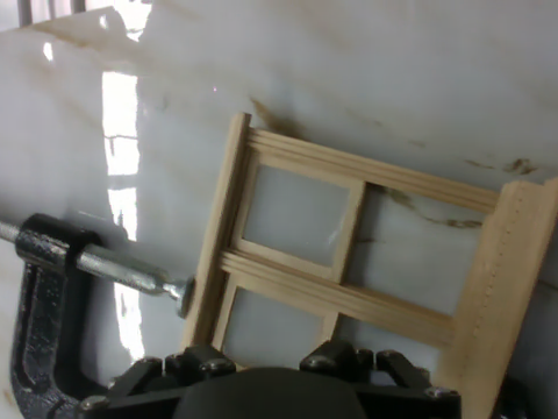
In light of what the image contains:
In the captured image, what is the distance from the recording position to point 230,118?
0.277m

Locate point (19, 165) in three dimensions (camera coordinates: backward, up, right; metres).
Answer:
(-0.327, 0.027, -0.161)

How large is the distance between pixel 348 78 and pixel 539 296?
132 mm

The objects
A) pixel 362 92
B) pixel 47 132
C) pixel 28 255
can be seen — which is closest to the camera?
pixel 362 92

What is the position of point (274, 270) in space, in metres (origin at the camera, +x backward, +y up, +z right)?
(-0.258, -0.030, -0.002)

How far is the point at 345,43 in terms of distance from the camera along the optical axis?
0.833ft

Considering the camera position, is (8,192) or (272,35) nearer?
(272,35)

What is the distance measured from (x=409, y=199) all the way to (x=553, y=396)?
0.106 metres

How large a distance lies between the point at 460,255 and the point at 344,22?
0.123m

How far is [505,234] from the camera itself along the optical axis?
0.218 meters

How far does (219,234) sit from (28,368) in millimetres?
153

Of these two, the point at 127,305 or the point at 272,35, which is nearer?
the point at 272,35

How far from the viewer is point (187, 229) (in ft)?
0.950

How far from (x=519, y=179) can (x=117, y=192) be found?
211 millimetres

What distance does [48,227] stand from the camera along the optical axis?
0.297 m

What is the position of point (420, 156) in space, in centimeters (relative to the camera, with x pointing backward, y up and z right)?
(-24.6, 2.5, 6.6)

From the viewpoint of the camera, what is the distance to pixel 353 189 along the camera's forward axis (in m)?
0.249

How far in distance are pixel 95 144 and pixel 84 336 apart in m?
0.115

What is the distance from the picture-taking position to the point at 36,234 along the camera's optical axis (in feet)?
0.971

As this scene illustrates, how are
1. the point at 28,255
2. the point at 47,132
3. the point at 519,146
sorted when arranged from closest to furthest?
the point at 519,146
the point at 28,255
the point at 47,132

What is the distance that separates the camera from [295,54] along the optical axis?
263 mm

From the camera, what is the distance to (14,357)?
318 millimetres

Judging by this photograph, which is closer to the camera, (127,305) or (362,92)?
(362,92)
